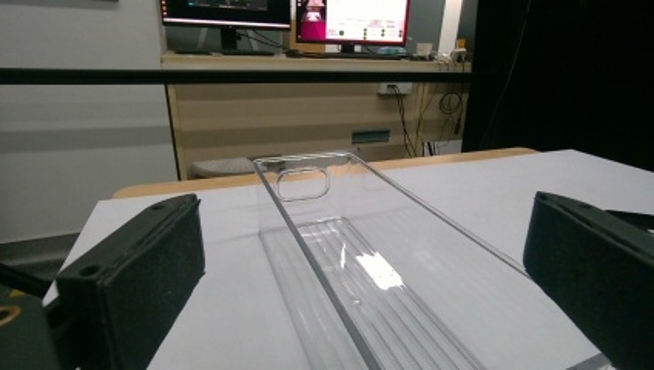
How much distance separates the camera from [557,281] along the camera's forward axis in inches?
3.24

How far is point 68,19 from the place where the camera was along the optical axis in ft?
3.51

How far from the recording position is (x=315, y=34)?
1.77 metres

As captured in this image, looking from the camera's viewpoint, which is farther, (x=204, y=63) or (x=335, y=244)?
(x=204, y=63)

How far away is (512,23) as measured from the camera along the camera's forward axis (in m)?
1.34

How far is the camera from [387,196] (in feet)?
0.90

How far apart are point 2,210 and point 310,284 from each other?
1497 mm

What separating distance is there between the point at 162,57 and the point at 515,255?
1.31m

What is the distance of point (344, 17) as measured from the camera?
1754mm

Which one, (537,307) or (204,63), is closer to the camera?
(537,307)

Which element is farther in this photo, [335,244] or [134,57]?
[134,57]

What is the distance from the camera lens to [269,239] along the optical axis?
307mm

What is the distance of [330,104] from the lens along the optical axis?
154.4cm

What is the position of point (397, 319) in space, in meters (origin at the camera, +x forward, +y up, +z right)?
(0.229, -0.093, 0.047)

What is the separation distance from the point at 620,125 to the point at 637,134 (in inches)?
2.47

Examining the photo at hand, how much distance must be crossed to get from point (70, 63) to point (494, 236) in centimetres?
136.8

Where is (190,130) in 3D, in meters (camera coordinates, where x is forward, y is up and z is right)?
(1.370, 0.223, -0.565)

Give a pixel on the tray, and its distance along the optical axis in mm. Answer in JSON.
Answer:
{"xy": [361, 255], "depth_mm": 299}
